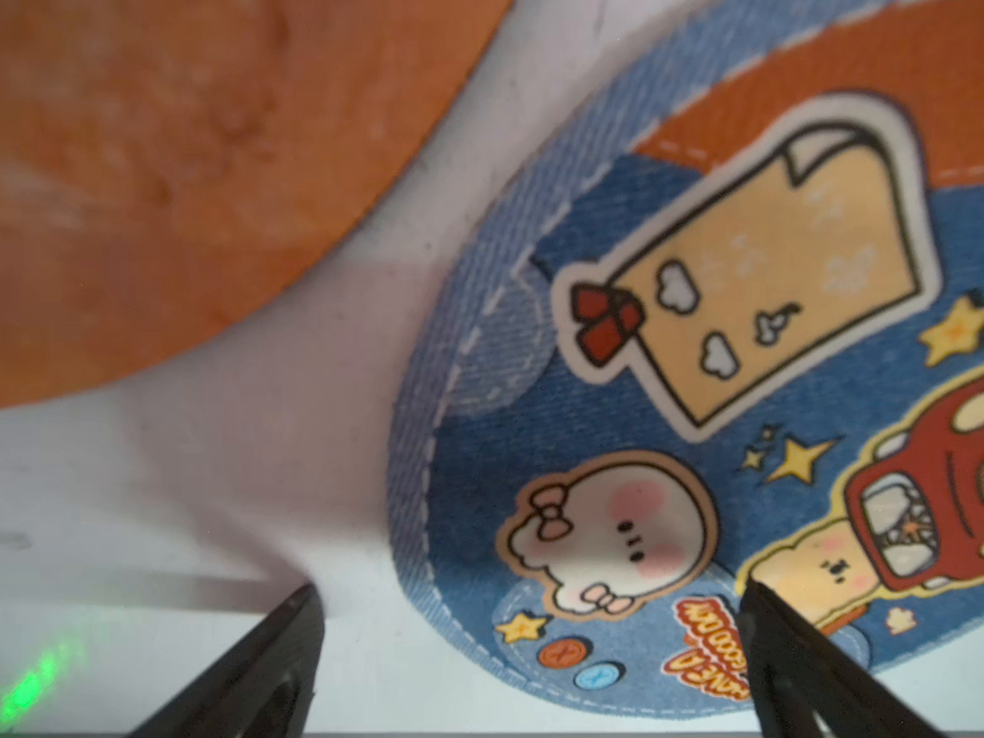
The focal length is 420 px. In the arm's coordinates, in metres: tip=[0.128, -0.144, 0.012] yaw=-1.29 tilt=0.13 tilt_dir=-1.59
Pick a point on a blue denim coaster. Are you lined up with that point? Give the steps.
Blue denim coaster: at (770, 392)
Going straight down, the gripper lands at: (522, 598)
Gap right in the image ≈ 0.045 m
Gap up in the image ≈ 0.051 m
Image right, in the arm's axes = (cos(yaw), sin(yaw)) = (cos(-1.29), sin(-1.29)) = (0.277, -0.961)
Image up, in the arm's axes = (-sin(yaw), cos(yaw)) = (0.961, 0.277)
Move = gap right × image right + gap up × image up = 0.045 × (0.277, -0.961) + 0.051 × (0.961, 0.277) = (0.061, -0.029) m
New position = tip + move = (0.128, -0.144) + (0.061, -0.029) = (0.189, -0.173) m
Distance to move = √(0.061² + (-0.029)²) = 0.068 m
Lined up (within 0.02 m)? 0.068 ≥ 0.02, so no
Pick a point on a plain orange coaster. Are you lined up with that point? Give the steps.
Plain orange coaster: at (148, 164)
Going straight down, the gripper lands at: (522, 598)
Gap right in the image ≈ -0.043 m
Gap up in the image ≈ 0.086 m
Image right, in the arm's axes = (cos(yaw), sin(yaw)) = (cos(-1.29), sin(-1.29)) = (0.277, -0.961)
Image up, in the arm's axes = (-sin(yaw), cos(yaw)) = (0.961, 0.277)
Move = gap right × image right + gap up × image up = -0.043 × (0.277, -0.961) + 0.086 × (0.961, 0.277) = (0.071, 0.065) m
New position = tip + move = (0.128, -0.144) + (0.071, 0.065) = (0.199, -0.079) m
Distance to move = √(0.071² + 0.065²) = 0.096 m
Lined up (within 0.02 m)? 0.096 ≥ 0.02, so no
